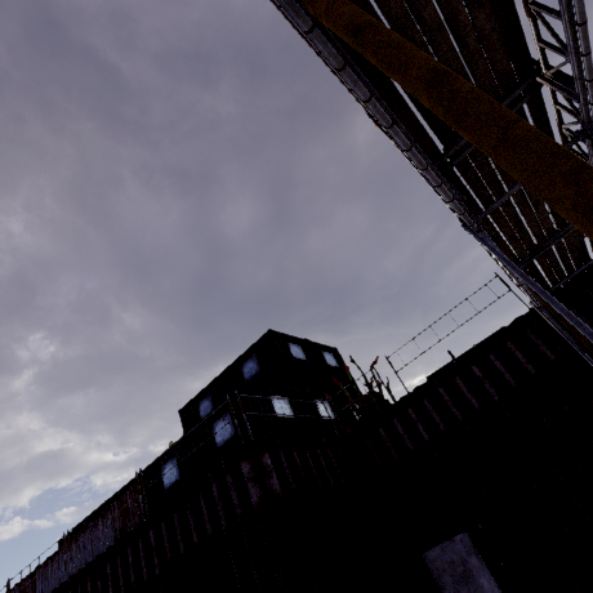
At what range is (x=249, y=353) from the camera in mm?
16595

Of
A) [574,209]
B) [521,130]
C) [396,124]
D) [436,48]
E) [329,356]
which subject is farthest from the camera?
[329,356]

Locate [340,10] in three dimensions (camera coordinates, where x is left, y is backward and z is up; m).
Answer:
(-0.14, -1.24, 0.88)

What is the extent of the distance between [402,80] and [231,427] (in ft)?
42.3

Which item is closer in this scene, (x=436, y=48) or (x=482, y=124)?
(x=482, y=124)

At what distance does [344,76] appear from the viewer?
105 inches

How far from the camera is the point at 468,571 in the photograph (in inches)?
253

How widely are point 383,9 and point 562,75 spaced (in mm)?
2231

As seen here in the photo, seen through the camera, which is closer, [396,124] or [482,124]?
[482,124]

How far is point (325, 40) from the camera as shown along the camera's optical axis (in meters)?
2.43

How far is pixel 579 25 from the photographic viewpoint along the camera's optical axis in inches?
125

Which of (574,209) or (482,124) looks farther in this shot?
(482,124)

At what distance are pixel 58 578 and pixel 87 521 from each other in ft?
8.51

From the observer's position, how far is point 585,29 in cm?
320

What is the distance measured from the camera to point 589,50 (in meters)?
3.40

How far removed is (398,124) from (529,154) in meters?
2.88

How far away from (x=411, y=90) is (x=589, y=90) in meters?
3.88

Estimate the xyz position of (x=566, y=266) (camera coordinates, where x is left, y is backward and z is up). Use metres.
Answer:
(-5.67, -8.94, 0.65)

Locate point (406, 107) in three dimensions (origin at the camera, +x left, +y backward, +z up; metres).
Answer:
(-1.06, -3.98, 1.84)

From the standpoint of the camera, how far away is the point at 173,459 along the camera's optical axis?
14.1 m

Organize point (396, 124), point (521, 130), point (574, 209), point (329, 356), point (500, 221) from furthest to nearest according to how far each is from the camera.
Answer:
point (329, 356)
point (500, 221)
point (396, 124)
point (521, 130)
point (574, 209)

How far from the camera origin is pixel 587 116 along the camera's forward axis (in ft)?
14.0

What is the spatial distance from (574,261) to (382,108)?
7.78 meters
